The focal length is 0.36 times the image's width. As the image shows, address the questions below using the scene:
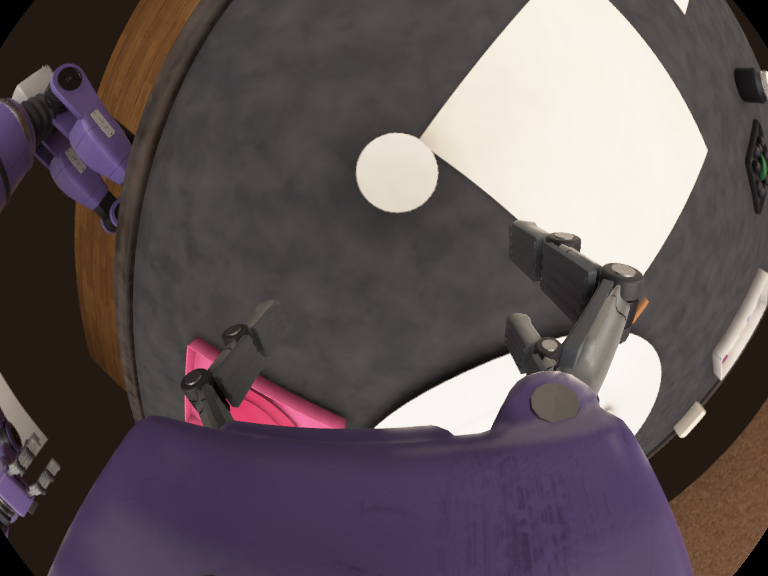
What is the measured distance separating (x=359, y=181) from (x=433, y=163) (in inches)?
1.96

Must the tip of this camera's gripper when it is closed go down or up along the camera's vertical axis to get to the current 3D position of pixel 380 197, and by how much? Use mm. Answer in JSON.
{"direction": "up", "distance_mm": 67}

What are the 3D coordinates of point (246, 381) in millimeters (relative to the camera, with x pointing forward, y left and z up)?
(110, 63, -43)

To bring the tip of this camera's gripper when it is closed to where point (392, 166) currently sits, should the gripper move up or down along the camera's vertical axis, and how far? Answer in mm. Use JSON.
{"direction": "up", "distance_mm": 86}

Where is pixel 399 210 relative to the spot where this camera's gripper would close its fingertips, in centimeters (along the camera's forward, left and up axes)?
(2.9, -0.6, 5.9)

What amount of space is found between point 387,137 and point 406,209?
50 millimetres

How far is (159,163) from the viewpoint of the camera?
23.3 centimetres

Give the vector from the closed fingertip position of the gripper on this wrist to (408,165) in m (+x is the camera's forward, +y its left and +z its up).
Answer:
(0.016, -0.012, 0.086)

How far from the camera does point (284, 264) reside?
0.930ft

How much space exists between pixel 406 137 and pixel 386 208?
0.049 metres

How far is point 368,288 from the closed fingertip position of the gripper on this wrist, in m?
0.145

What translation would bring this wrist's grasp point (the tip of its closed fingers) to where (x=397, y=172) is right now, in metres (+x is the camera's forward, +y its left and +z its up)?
(0.019, -0.005, 0.082)

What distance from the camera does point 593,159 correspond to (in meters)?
0.208

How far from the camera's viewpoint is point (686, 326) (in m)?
0.289

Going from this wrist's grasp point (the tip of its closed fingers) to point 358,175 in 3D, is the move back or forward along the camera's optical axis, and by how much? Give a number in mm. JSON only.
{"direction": "forward", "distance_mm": 21}

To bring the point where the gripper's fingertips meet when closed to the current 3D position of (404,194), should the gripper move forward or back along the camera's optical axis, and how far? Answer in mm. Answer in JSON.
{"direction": "forward", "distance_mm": 25}

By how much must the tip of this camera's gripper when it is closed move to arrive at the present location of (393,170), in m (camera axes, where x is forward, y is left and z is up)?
(0.018, -0.002, 0.084)

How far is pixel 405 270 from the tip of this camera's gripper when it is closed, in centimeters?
13.6

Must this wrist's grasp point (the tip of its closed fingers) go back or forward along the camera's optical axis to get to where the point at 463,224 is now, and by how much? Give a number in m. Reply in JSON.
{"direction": "forward", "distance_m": 0.109}

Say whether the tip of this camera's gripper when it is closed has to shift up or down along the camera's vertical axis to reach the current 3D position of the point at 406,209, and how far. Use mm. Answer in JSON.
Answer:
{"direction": "up", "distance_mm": 60}
